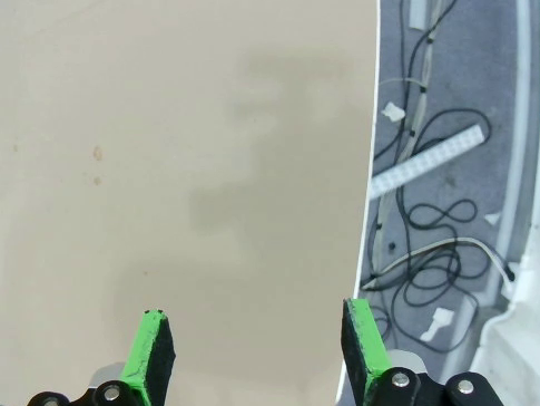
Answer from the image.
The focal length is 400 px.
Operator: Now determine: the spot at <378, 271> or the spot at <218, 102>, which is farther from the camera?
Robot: spot at <378, 271>
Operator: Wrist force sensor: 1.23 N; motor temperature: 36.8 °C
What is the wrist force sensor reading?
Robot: 1.23 N
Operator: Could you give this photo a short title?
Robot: Gripper over a bare beige surface
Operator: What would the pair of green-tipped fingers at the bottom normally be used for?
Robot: They are normally used to grasp and hold objects.
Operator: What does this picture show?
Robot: A two-fingered gripper with green and black tips is held over a plain beige surface, with tangled cables on a grey floor to the right.
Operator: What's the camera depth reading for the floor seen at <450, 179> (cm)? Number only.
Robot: 130.0
